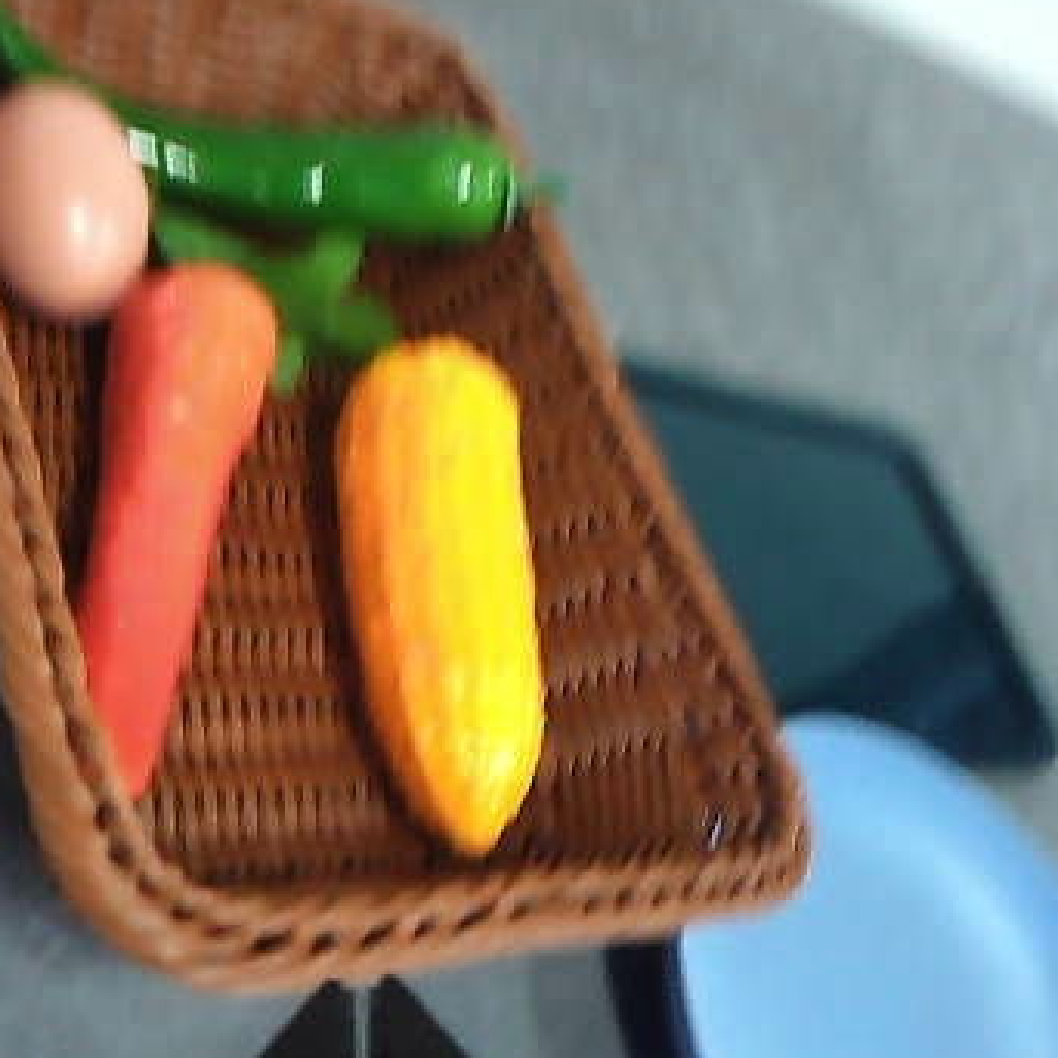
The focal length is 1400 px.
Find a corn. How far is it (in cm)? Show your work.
Pixel: (440, 586)
Endpoints: (348, 608), (536, 588)
Size in pixels = √((536 - 348)² + (608 - 588)²) = 189 px
True size ≈ 4.6 cm
Depth = focal length × true size / size in pixels = 1400 × 4.6 / 189 = 34.1 cm
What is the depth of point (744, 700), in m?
0.350
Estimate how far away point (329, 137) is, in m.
0.398
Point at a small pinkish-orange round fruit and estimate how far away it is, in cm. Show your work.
Pixel: (66, 196)
Endpoints: (47, 84), (81, 323)
Size in pixels = √((81 - 47)² + (323 - 84)²) = 241 px
True size ≈ 5.7 cm
Depth = focal length × true size / size in pixels = 1400 × 5.7 / 241 = 33.1 cm
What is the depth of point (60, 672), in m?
0.243
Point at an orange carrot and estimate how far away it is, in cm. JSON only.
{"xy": [162, 505], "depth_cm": 30.7}
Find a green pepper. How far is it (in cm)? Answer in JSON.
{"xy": [313, 171], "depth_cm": 39.3}
